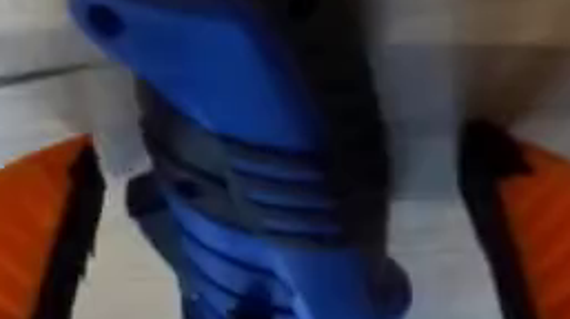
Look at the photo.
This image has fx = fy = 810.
the spot at pixel <220, 21> z-depth:
14.4 centimetres
the bright-blue plastic screwdriver seen at <253, 182> distance from lens:
16.6 centimetres
excess range of the spot at pixel <89, 78> relative to the spot at pixel <178, 18>:
3.6 centimetres
the spot at pixel <253, 134> camera distance:
16.1 centimetres
the spot at pixel <196, 300> distance to camera:
19.2 centimetres
greater camera distance (the spot at pixel <147, 260>, the spot at pixel <21, 182>):
the spot at pixel <147, 260>
